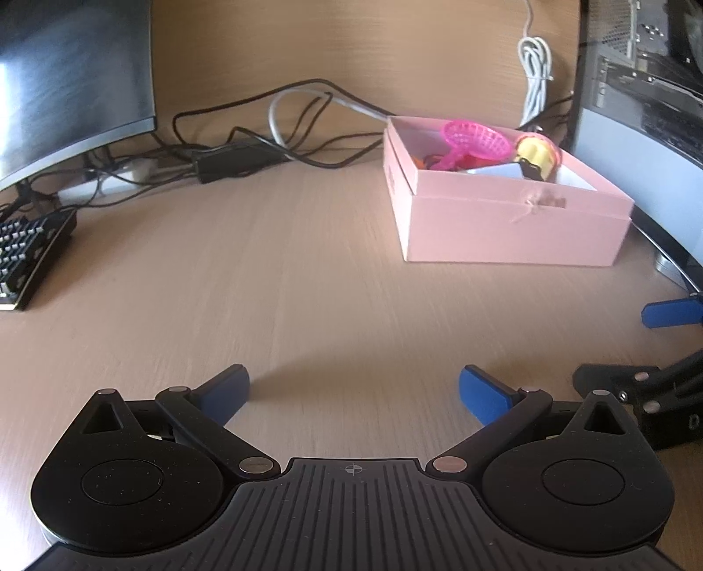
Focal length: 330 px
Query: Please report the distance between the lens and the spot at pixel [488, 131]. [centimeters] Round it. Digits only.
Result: 32
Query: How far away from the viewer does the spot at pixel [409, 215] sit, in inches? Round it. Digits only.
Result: 8
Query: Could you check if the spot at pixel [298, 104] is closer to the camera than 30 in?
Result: Yes
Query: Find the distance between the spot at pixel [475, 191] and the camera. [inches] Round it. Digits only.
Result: 8
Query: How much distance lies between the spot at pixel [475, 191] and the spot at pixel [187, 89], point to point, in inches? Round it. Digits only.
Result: 16
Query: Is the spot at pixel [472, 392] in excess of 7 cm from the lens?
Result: Yes
